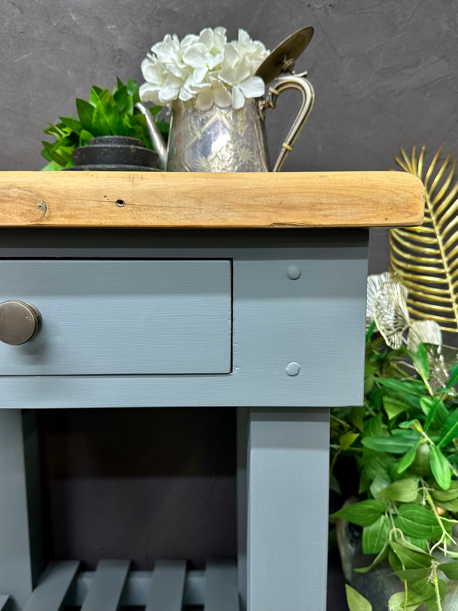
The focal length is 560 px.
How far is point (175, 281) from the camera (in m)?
0.48
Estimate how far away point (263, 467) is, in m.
0.51
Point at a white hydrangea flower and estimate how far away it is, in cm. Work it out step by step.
Pixel: (203, 70)
Opposite edges: (143, 75), (261, 63)
Size in pixels = sqrt((261 - 143)**2 + (75 - 63)**2) = 119 px
Real size ~ 12.4 cm
Depth = focal length * real size / size in pixels = 560 * 12.4 / 119 = 58.4 cm
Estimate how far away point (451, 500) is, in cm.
64.4
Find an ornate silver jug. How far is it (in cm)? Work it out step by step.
Pixel: (234, 125)
Opposite edges: (161, 168), (305, 78)
Size in pixels = sqrt((305 - 161)**2 + (168 - 78)**2) = 170 px
Real size ~ 18.2 cm
Depth = focal length * real size / size in pixels = 560 * 18.2 / 170 = 60.0 cm
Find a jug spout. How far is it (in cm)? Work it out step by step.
Pixel: (155, 137)
Opposite edges: (140, 102), (166, 168)
Size in pixels = sqrt((166 - 140)**2 + (168 - 102)**2) = 71 px
Real size ~ 8.3 cm
Depth = focal length * real size / size in pixels = 560 * 8.3 / 71 = 65.5 cm
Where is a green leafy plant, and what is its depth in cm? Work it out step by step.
Pixel: (99, 123)
Opposite edges: (41, 151), (161, 107)
Size in pixels = sqrt((161 - 41)**2 + (151 - 107)**2) = 128 px
Real size ~ 15.1 cm
Depth = focal length * real size / size in pixels = 560 * 15.1 / 128 = 66.1 cm
